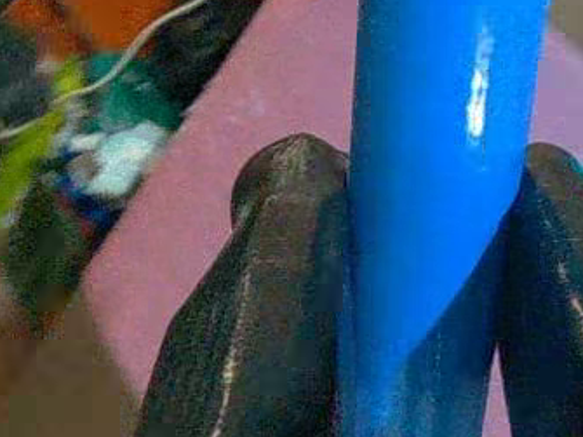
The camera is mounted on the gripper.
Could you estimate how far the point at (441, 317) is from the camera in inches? 3.2
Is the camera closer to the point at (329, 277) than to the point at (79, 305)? yes
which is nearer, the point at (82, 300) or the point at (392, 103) point at (392, 103)
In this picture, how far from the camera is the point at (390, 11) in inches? 2.8
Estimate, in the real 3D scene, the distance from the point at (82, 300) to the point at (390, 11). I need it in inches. 23.5
